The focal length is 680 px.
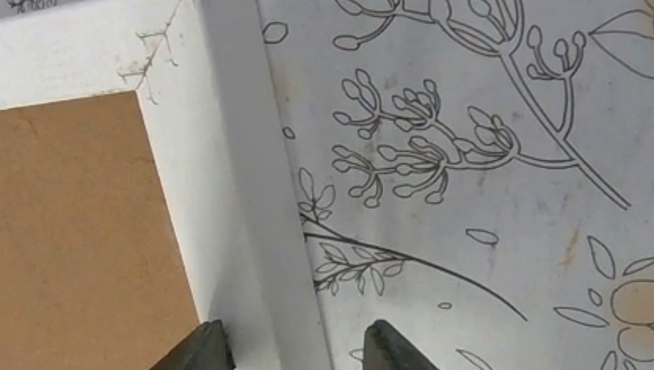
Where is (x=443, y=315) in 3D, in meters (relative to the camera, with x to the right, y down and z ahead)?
(0.027, 0.030, 0.156)

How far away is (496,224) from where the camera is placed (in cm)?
14.5

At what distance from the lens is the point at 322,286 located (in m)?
0.163

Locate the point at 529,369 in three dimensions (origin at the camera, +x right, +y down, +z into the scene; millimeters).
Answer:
(46, 42, 154)

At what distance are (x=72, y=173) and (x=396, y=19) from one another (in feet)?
0.256

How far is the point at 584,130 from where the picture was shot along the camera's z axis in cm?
13.4

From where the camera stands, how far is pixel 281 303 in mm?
148

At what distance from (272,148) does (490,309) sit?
0.060m

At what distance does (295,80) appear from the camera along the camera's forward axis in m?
0.147

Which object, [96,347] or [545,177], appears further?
[96,347]

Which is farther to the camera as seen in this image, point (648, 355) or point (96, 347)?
point (96, 347)

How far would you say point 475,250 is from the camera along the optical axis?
14.8 cm

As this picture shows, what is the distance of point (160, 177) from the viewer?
0.475 ft

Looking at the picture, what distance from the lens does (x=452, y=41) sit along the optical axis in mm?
135

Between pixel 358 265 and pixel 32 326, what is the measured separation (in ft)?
0.291

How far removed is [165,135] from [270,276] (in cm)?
3.7

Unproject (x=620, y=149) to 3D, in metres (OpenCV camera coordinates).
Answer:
(0.056, -0.006, 0.133)

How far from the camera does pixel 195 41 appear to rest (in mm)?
126

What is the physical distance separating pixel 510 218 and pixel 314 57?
0.053 m

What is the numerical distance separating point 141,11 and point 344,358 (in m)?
0.094

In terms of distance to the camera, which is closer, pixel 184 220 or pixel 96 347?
pixel 184 220
